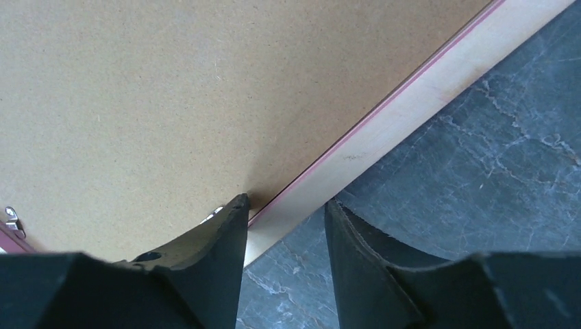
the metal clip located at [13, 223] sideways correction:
0.182 m to the left
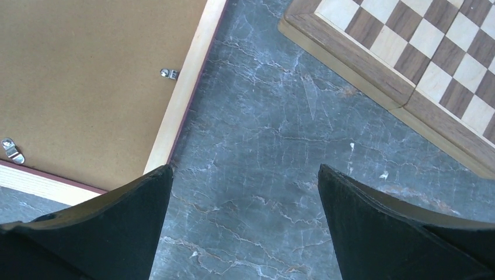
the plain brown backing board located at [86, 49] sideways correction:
0.134 m to the left
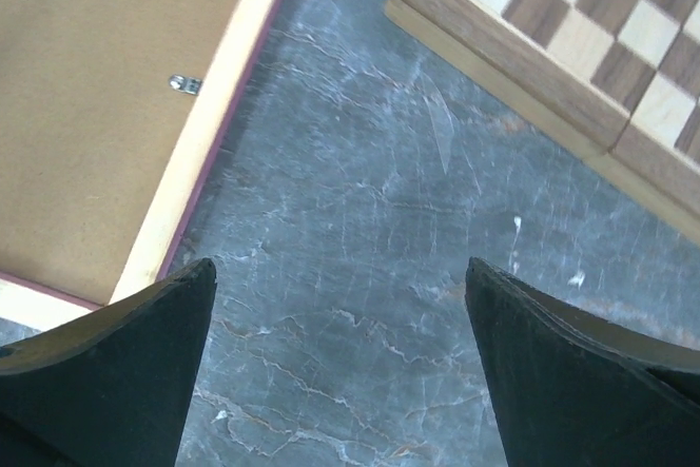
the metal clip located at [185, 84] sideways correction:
0.077 m to the left
